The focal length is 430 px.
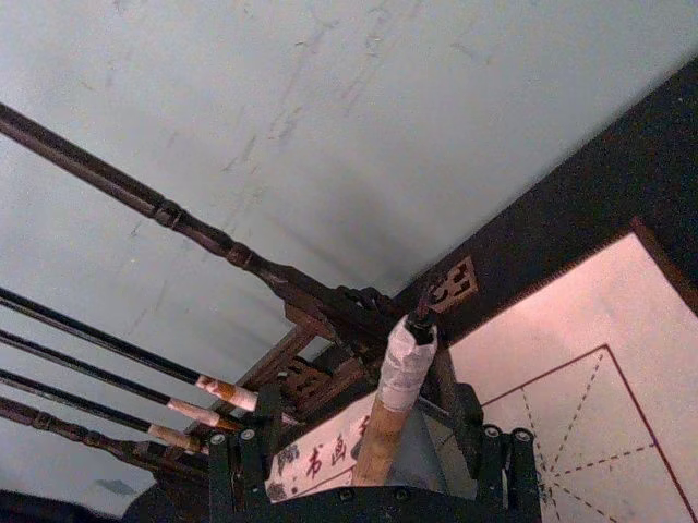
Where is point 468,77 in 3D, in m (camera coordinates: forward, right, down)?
(0.273, 0.078, -0.118)

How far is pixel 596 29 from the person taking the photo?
0.253 meters

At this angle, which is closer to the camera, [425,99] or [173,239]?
[425,99]

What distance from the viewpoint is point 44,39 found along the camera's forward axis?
0.872 feet

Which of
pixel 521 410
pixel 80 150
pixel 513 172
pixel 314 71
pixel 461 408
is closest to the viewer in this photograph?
pixel 461 408

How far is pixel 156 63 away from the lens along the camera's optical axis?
27.3cm

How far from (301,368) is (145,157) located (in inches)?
7.66

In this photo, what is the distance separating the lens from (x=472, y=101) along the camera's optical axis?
283 millimetres

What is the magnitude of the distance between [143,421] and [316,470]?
0.476ft

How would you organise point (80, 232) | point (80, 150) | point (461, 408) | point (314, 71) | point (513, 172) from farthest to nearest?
1. point (80, 232)
2. point (513, 172)
3. point (314, 71)
4. point (80, 150)
5. point (461, 408)

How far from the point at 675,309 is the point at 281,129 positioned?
0.250 meters

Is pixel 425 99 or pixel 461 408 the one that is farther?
pixel 425 99

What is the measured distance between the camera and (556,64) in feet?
0.873

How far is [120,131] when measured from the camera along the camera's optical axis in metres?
0.305

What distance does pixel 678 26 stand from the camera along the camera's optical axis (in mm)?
250

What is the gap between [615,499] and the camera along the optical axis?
6.92 inches

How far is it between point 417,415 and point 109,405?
52.2cm

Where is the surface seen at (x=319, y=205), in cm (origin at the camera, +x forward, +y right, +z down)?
(34.3, -2.2, -4.5)

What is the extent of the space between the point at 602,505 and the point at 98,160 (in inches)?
10.58

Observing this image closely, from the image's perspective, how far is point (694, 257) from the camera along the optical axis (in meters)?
0.201

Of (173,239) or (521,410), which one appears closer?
(521,410)

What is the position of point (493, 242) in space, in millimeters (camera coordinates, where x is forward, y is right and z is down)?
(321, 110, -15)

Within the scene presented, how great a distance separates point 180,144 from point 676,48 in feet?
1.075
